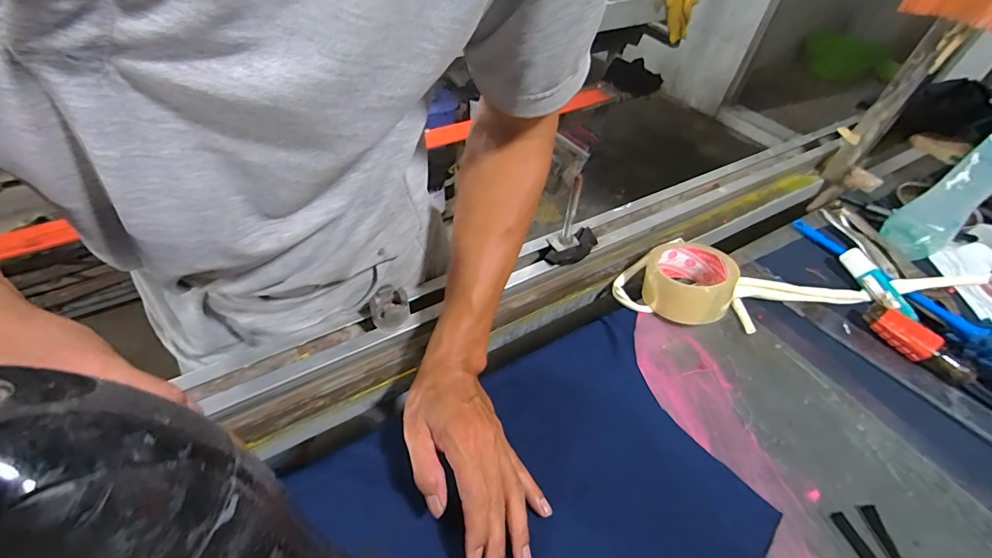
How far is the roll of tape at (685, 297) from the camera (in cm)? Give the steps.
Edges: (643, 282), (737, 282)
Physical span ~ 11.2 cm
Span in pixels = 737 - 643 = 94 px
Focal length ~ 430 px
Distance = focal length * physical span / span in pixels = 430 * 11.2 / 94 = 51.2 cm
